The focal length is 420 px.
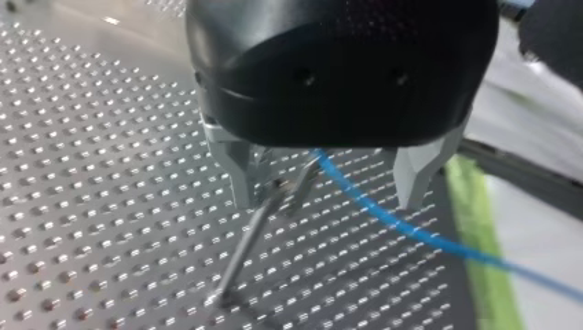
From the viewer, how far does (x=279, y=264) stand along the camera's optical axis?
33.5cm

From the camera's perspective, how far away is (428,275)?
15.18 inches

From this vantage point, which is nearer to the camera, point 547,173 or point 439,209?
point 439,209

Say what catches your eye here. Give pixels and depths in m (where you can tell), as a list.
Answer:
- perforated worktop (103, 171): 0.335 m
- blue cable (384, 219)
- thin post (241, 252): 0.262 m

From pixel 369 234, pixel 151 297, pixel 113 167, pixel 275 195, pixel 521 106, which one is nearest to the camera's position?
pixel 275 195

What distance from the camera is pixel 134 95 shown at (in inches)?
15.83

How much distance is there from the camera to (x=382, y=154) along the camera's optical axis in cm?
48.4

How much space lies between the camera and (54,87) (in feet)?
1.226

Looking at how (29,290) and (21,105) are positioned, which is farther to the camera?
(21,105)

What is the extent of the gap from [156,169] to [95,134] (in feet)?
0.197

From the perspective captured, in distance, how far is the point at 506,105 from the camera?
2.343 feet

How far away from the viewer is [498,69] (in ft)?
2.689

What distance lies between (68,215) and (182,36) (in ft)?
0.920

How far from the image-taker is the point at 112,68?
41.7 centimetres

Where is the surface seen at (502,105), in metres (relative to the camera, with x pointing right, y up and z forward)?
(0.347, 0.123, 0.707)

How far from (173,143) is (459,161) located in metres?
0.349

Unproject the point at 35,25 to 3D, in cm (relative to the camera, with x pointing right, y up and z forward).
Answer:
(-26.2, 15.3, 41.9)

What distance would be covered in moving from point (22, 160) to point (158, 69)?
0.174 meters
